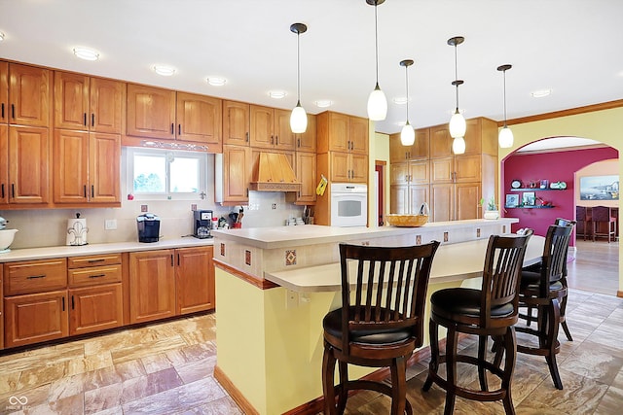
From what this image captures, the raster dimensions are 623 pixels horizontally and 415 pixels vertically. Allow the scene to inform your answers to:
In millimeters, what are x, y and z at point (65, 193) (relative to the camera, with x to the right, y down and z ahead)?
(-2362, -131, 3299)

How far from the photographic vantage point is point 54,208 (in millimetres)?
3309

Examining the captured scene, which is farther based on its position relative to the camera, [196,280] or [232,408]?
[196,280]

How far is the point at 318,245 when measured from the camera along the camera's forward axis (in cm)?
212

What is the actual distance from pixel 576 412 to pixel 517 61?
111 inches

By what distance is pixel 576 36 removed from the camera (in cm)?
268

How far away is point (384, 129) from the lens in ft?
21.0

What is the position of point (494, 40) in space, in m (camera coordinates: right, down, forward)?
(1.46, -1.33, 2.73)

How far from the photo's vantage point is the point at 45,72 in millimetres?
3188

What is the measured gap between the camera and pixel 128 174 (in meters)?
3.89

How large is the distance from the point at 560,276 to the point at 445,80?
7.21 ft

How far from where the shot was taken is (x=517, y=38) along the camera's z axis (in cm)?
271

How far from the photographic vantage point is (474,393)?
1921 mm

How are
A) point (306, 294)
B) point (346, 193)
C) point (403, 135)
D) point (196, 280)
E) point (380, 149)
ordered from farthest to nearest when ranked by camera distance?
point (380, 149)
point (346, 193)
point (196, 280)
point (403, 135)
point (306, 294)

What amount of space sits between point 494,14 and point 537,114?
3406 millimetres

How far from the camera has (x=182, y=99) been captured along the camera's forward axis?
12.9 feet

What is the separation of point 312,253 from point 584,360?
2.47 m

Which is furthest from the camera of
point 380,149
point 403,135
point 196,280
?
point 380,149

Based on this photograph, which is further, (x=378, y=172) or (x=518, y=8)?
(x=378, y=172)

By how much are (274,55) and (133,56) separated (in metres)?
1.23

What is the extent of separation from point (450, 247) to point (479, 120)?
3.23 metres

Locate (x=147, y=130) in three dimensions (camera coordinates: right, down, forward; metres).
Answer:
(-1.78, -0.83, 3.72)

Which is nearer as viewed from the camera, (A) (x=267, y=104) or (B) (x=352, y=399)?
(B) (x=352, y=399)
